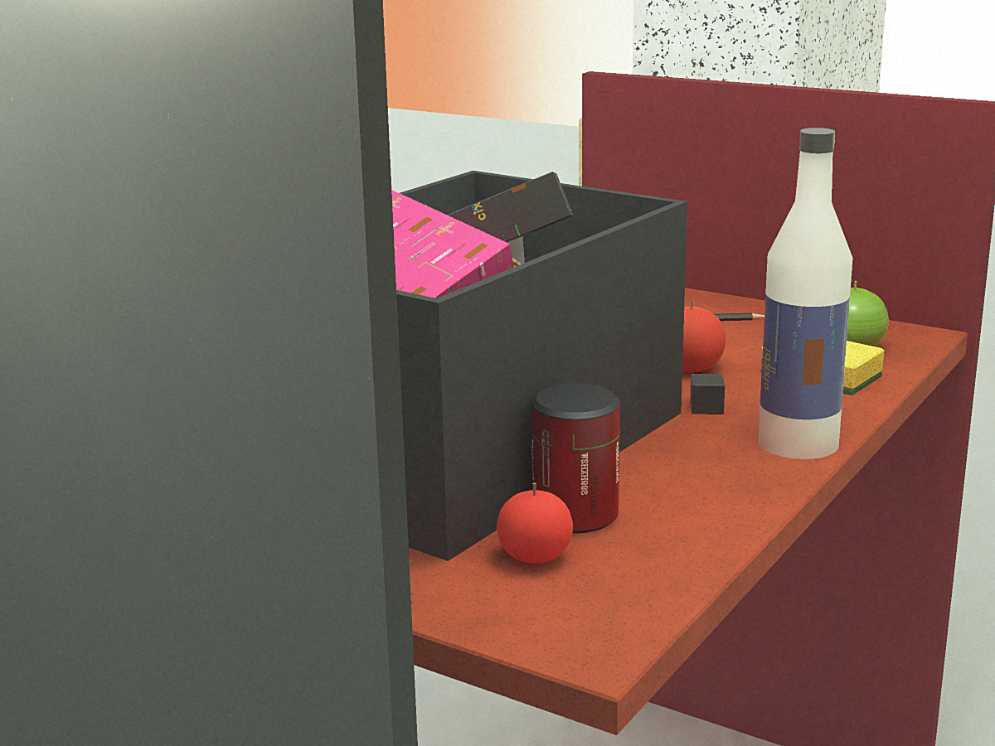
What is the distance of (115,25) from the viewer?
2.087 feet

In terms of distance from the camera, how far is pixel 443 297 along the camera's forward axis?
3.487ft

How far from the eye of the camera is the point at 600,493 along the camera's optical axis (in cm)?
115.7

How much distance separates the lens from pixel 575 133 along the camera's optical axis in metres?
6.153

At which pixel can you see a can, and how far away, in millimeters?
(578, 451), 1137 millimeters

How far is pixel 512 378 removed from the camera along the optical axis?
45.30 inches

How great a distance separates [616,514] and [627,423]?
16.0cm

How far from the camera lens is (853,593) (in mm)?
1814

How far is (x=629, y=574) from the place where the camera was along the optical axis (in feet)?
3.614

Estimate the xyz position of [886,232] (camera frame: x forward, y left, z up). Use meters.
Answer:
(1.640, -0.460, 0.166)

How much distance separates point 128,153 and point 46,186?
0.066 m

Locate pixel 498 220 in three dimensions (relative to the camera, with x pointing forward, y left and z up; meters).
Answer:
(1.282, -0.001, 0.141)

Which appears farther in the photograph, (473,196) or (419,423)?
(473,196)

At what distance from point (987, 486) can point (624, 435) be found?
163.4 cm

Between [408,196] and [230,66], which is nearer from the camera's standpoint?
[230,66]

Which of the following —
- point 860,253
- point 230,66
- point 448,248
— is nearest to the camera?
point 230,66

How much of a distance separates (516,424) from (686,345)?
1.210 feet

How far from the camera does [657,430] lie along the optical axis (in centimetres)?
137.0
